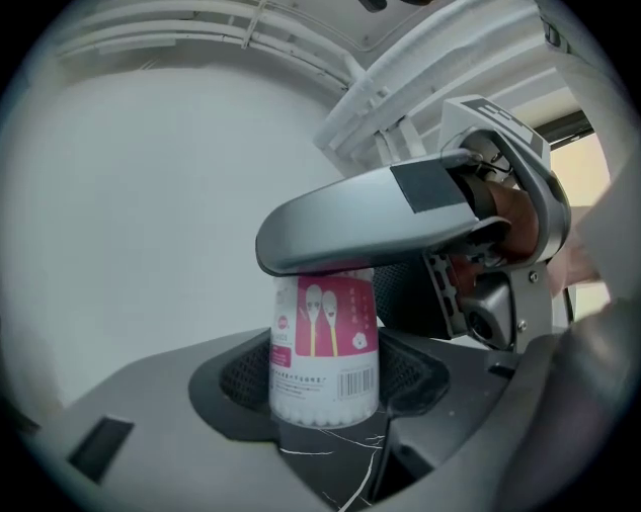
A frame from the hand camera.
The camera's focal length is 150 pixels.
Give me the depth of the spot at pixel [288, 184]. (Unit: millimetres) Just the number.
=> 813
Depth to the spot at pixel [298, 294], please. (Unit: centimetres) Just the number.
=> 7.5
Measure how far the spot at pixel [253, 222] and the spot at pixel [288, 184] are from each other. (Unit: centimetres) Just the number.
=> 30.8
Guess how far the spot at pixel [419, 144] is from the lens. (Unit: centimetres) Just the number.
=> 69.2
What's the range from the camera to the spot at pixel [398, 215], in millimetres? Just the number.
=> 44
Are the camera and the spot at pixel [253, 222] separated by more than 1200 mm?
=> No
